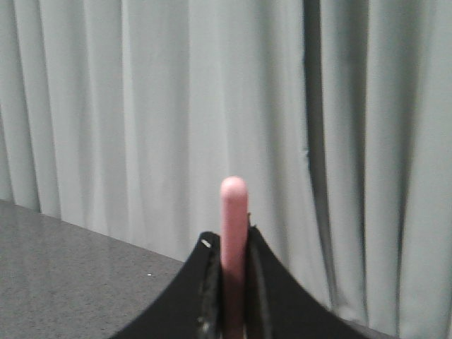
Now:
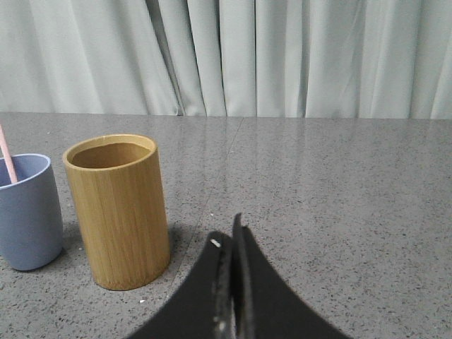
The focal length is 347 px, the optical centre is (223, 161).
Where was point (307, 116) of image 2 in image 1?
out of view
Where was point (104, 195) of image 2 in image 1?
out of view
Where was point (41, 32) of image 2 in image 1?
[194, 187]
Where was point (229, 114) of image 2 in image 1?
[402, 336]
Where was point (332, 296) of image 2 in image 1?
out of view
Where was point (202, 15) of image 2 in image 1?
[384, 215]
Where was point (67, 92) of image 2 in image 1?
hidden
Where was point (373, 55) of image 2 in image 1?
out of view
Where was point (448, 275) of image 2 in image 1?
out of view
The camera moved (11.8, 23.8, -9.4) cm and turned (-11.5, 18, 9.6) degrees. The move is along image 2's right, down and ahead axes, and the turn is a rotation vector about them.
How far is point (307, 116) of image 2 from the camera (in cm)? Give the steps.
In image 1: out of view, so can't triangulate
Estimated depth ≈ 78.1 cm
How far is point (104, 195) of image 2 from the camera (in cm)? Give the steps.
In image 1: out of view, so can't triangulate
Estimated depth ≈ 29.0 cm
